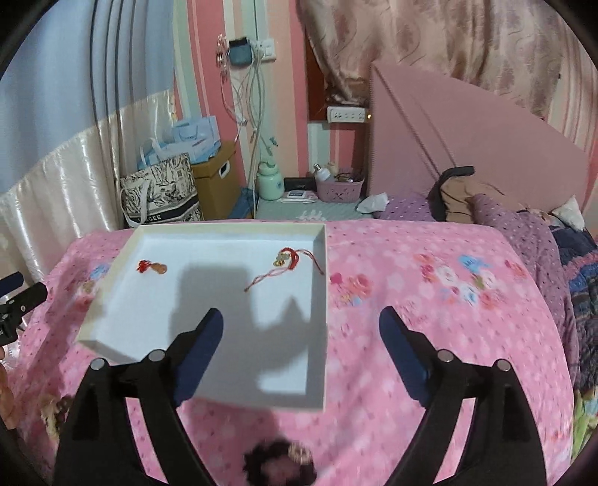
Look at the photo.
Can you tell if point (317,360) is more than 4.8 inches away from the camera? yes
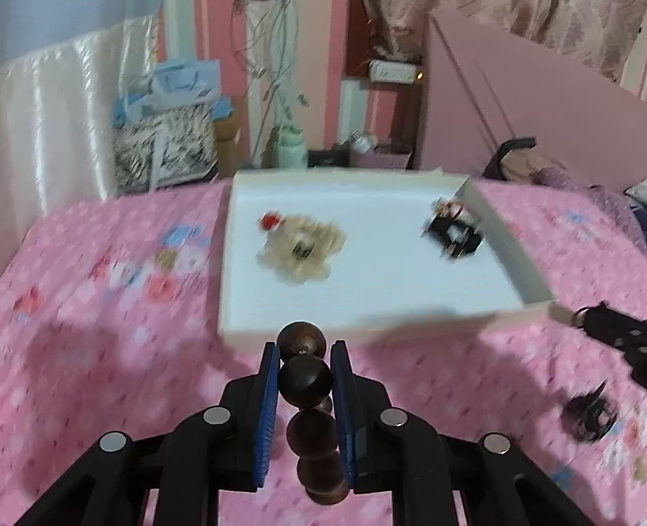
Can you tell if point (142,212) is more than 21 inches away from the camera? no
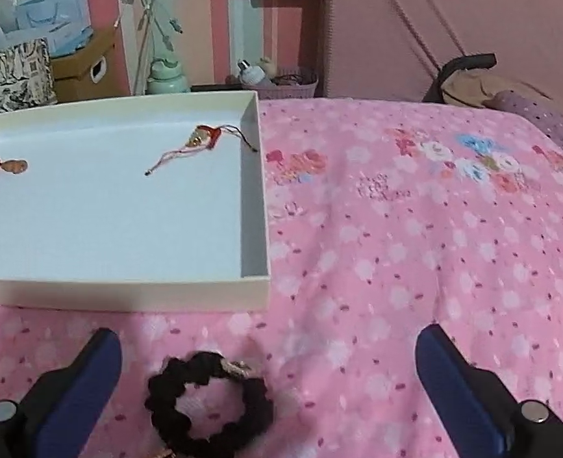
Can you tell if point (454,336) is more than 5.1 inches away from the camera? yes
